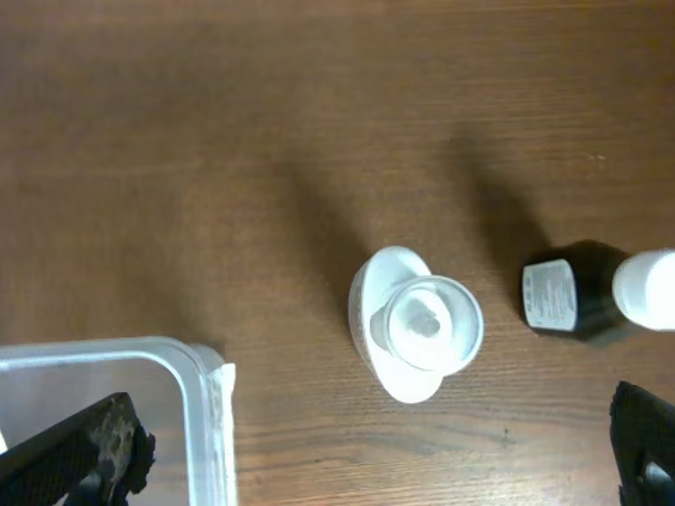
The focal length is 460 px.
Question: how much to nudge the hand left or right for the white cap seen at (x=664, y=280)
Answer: right: 11.6 cm

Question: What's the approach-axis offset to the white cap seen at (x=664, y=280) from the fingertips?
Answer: 8.0 cm

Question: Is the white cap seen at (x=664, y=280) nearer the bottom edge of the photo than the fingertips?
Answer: no

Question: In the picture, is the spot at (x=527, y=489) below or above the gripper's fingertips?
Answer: below

